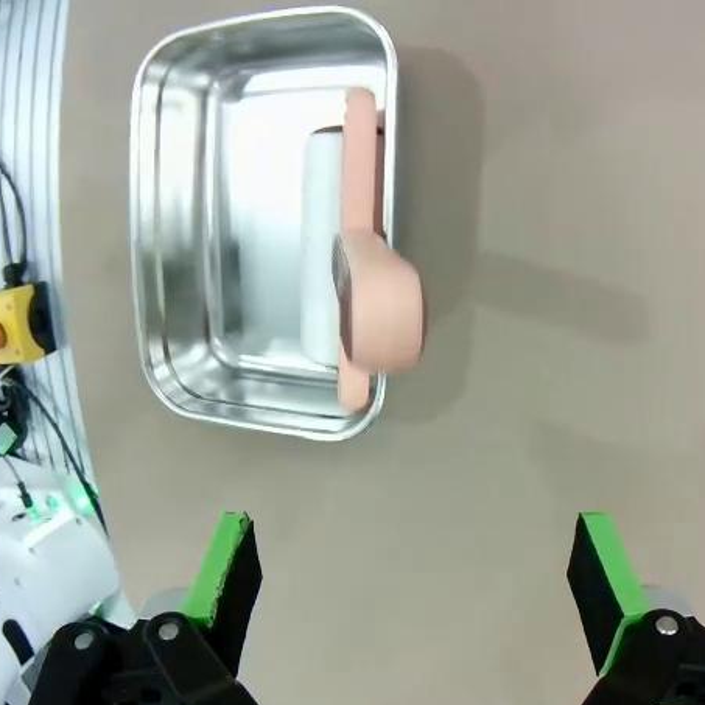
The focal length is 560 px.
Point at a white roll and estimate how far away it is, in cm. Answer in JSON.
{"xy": [322, 156], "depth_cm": 21.9}
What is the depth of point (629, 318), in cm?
26.2
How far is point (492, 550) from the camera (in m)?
0.319
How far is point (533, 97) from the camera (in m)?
0.238
